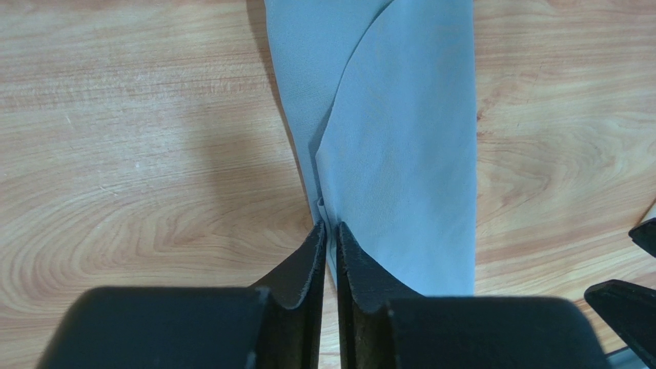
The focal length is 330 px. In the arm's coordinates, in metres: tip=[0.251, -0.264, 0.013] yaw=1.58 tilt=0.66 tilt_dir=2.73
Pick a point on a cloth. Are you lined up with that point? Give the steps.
Cloth: pixel (372, 58)
Going straight down, the gripper lands at: (327, 225)
Error right in the picture ≈ 0.018 m
Error up in the picture ≈ 0.073 m
Picture right, in the arm's axes = (cos(yaw), sin(yaw)) = (cos(1.58), sin(1.58)) = (-0.009, 1.000)
Picture up, in the arm's axes = (-sin(yaw), cos(yaw)) = (-1.000, -0.009)
Move = error right × picture right + error up × picture up = 0.018 × (-0.009, 1.000) + 0.073 × (-1.000, -0.009) = (-0.073, 0.017) m
New position = tip + move = (0.251, -0.264) + (-0.073, 0.017) = (0.178, -0.247) m
Distance to move = √((-0.073)² + 0.017²) = 0.075 m
Lined up (within 0.02 m)? 0.075 ≥ 0.02, so no
